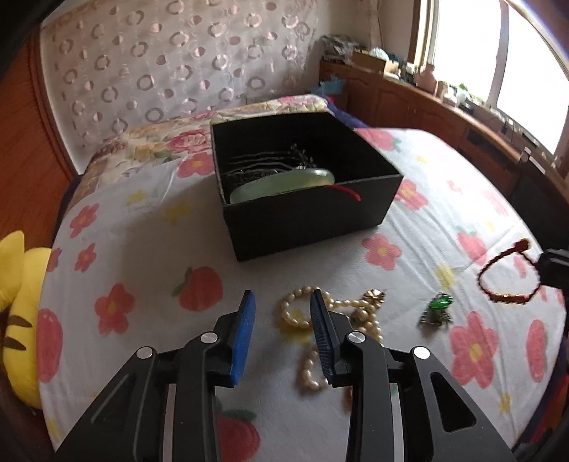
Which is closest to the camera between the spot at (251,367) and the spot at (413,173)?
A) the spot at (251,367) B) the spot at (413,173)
A
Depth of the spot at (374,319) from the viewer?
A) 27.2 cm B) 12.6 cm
B
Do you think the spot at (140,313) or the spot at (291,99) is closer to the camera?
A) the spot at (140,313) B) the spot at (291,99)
A
